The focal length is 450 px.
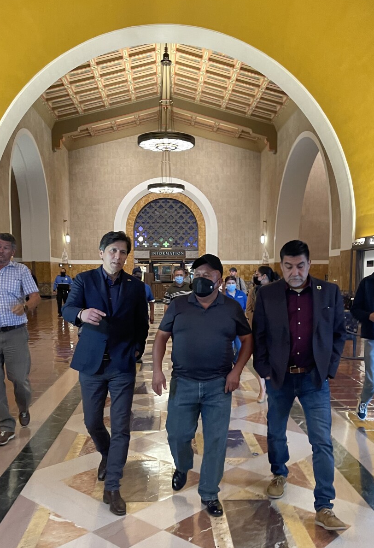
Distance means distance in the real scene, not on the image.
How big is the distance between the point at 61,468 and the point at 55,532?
74 centimetres

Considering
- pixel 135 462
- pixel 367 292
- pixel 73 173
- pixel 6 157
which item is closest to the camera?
pixel 135 462

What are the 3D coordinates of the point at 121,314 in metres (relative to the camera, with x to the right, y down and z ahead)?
(-0.36, 0.23, 2.48)

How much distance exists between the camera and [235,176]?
18.5 m

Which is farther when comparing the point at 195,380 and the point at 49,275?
the point at 49,275

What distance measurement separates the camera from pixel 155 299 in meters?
19.4

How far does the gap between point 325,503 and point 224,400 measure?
0.71m

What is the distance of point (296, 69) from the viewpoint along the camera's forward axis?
7.01 m

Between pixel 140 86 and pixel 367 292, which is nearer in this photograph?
pixel 367 292

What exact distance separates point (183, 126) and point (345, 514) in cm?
1723

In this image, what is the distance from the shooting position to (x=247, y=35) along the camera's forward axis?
6.93 metres

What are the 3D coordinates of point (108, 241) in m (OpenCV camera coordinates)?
(-0.43, -0.18, 2.45)

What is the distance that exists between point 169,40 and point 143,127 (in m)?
11.0

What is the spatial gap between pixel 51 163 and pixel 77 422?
519 inches

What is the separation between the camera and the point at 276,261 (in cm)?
1512

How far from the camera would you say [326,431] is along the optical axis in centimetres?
228

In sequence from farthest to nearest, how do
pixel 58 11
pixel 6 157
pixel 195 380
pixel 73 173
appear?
pixel 73 173 → pixel 6 157 → pixel 58 11 → pixel 195 380

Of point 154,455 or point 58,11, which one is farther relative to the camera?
point 58,11

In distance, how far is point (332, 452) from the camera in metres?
2.24

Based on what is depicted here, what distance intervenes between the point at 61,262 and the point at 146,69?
7.43 metres

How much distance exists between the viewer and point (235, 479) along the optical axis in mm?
2751

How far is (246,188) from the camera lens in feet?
60.9

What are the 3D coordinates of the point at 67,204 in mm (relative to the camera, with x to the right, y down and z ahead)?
(-4765, -2742, 17716)
